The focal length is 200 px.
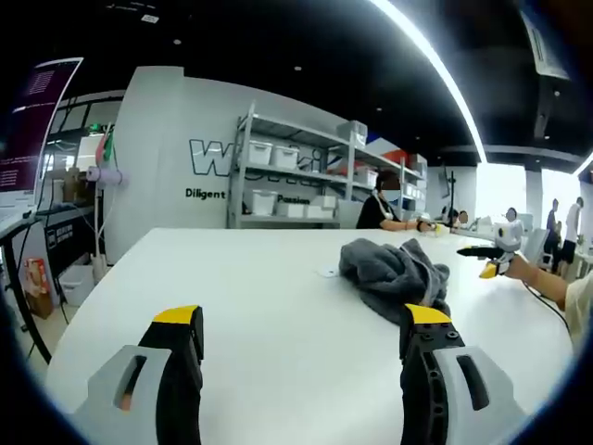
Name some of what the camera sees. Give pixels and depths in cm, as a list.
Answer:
- table [233,306]: 25.1 cm

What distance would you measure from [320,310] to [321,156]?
313.2 centimetres

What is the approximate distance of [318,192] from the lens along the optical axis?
3186 mm

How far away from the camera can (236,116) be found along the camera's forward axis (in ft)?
7.623

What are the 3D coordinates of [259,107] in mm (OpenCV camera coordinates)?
(-583, -1676, 2476)

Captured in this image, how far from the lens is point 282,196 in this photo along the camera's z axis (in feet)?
9.364

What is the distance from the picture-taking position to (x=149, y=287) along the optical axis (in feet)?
0.788

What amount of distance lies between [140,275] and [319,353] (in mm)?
335

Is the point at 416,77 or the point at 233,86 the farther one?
the point at 233,86

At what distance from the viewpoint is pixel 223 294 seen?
0.282m

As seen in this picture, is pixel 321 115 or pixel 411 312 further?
pixel 321 115

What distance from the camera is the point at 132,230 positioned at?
1.674m

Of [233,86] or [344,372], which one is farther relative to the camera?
[233,86]

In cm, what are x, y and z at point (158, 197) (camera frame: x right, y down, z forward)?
(-167.5, -29.8, 188.5)

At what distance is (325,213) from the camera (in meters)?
2.579

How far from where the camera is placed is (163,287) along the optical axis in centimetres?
25.4

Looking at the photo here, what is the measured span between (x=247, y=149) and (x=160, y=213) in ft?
4.263

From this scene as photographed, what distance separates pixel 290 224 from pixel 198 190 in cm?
141.3
